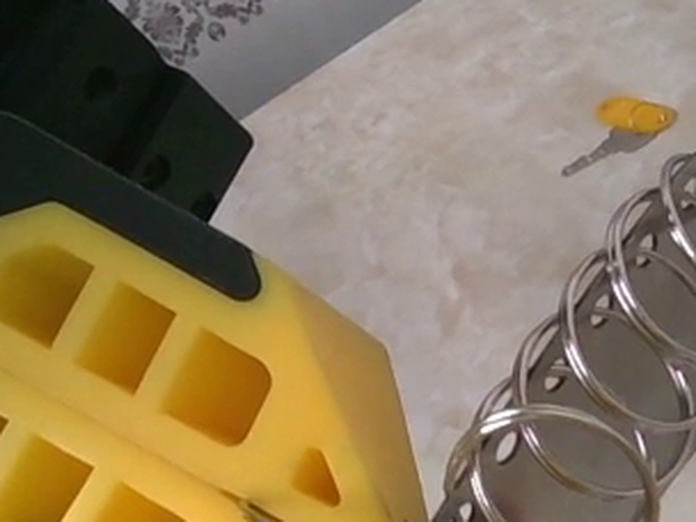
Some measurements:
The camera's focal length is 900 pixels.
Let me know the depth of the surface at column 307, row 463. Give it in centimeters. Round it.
10 centimeters.
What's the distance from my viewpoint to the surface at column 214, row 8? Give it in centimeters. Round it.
72 centimeters.
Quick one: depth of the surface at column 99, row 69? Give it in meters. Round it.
0.15 meters.
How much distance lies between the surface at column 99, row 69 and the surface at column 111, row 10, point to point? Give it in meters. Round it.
0.01 meters.
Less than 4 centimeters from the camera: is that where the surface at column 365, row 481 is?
No.
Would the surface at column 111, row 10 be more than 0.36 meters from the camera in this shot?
No.
